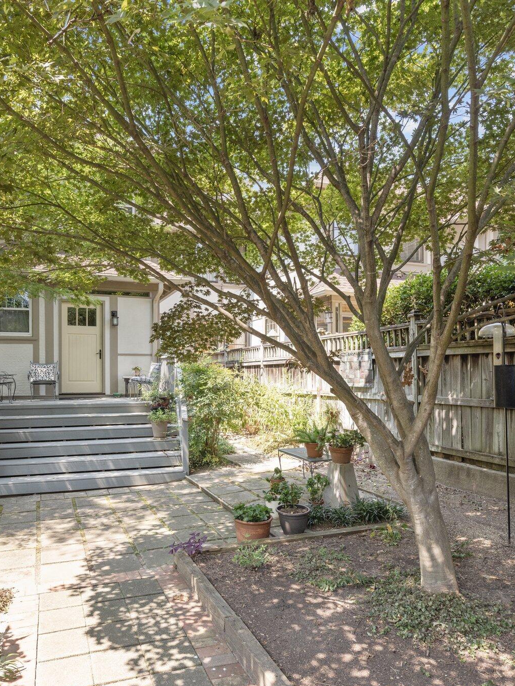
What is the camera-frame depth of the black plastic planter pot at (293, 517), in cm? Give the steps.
Edges: (276, 511), (309, 511)
True size across the view ≈ 31.3 cm
Size in pixels = 309 - 276 = 33 px
Focal length ≈ 490 px
Depth = focal length * true size / size in pixels = 490 * 31.3 / 33 = 464.8 cm
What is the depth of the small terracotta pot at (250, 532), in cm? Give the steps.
Edges: (235, 530), (269, 531)
True size across the view ≈ 31.4 cm
Size in pixels = sqrt((269 - 235)^2 + (531 - 530)^2) = 34 px
Depth = focal length * true size / size in pixels = 490 * 31.4 / 34 = 452.5 cm
